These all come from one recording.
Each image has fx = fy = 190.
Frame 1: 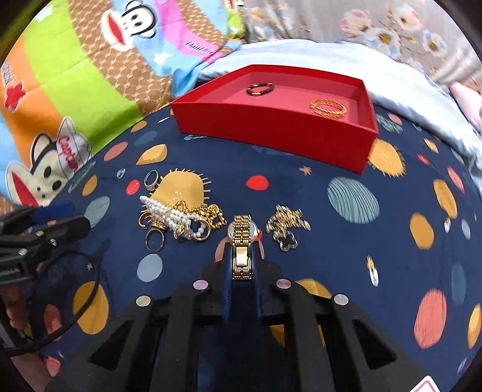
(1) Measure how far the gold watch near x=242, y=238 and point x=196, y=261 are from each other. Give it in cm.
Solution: 3.8 cm.
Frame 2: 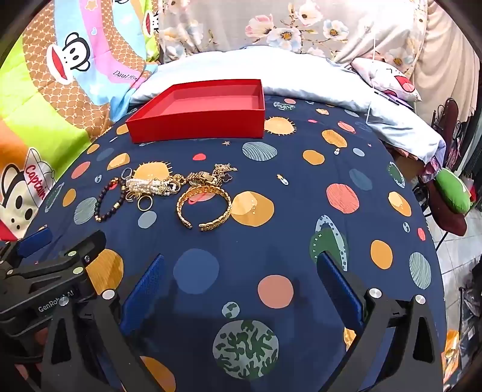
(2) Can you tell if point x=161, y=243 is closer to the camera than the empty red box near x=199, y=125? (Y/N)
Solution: Y.
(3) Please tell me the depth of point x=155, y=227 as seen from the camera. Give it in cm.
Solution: 18.2 cm.
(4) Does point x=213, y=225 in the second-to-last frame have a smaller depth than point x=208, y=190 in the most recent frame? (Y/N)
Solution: Y.
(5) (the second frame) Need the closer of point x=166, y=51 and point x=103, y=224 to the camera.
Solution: Point x=103, y=224.
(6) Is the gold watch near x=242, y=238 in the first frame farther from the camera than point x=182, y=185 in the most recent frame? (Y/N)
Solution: N.
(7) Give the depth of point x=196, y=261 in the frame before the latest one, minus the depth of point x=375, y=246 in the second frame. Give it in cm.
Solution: -3.4 cm.
